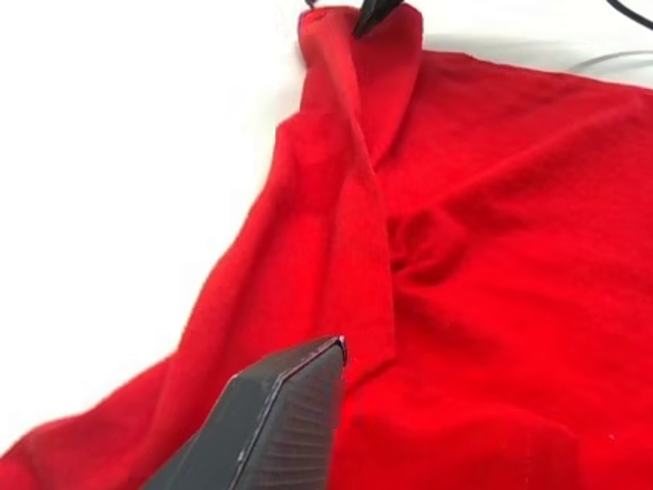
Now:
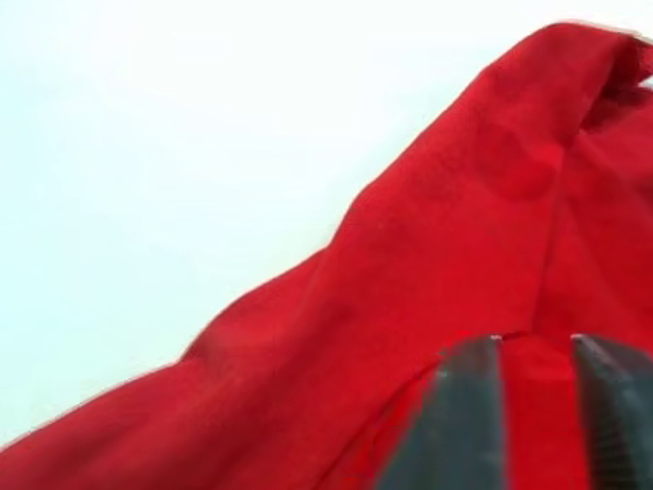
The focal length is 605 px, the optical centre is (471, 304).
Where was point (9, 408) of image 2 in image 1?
out of view
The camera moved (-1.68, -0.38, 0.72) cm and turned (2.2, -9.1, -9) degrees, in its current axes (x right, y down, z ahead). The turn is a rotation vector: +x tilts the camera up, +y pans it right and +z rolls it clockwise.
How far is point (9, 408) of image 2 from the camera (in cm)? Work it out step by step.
Same point in image 1: out of view, so can't triangulate
Depth ≈ 13.7 cm
